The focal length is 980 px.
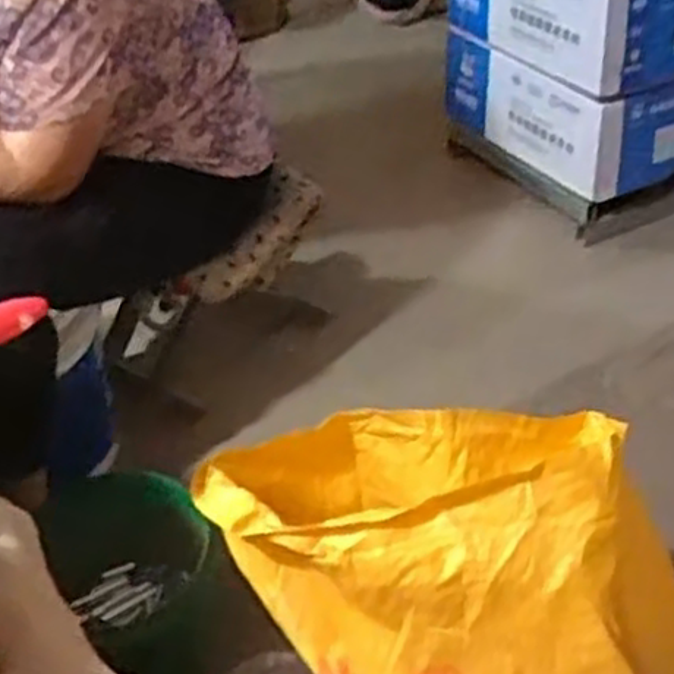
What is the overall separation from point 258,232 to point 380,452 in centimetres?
50.6

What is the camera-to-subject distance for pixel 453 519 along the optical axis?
27.50 inches

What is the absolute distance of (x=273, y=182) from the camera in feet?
4.14

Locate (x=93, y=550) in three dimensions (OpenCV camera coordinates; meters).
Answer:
(-0.272, 0.238, 1.101)

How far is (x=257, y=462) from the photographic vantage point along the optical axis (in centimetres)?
81.5

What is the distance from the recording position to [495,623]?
2.319 ft

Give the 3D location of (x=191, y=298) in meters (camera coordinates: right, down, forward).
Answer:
(-0.186, -0.050, 1.252)

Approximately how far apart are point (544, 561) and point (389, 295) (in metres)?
1.01

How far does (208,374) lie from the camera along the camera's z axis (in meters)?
1.47

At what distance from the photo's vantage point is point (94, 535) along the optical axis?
1101 mm

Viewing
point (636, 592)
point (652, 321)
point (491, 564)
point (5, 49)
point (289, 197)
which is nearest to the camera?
point (491, 564)

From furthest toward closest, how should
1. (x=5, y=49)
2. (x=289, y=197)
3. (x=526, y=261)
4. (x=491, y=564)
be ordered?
1. (x=526, y=261)
2. (x=289, y=197)
3. (x=5, y=49)
4. (x=491, y=564)

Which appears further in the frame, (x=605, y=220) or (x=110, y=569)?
(x=605, y=220)

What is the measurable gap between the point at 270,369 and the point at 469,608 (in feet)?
2.79

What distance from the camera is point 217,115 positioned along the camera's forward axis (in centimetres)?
115.6

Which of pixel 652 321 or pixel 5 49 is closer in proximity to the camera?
pixel 5 49

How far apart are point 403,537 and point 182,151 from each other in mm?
603

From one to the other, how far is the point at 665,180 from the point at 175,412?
915mm

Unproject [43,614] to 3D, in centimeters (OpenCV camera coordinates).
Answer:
(-14.7, 13.9, 49.3)

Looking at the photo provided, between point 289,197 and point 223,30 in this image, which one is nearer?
point 223,30

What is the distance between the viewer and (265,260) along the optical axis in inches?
50.33

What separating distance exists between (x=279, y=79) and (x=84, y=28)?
50.33 inches

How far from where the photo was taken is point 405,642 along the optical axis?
73.7 cm
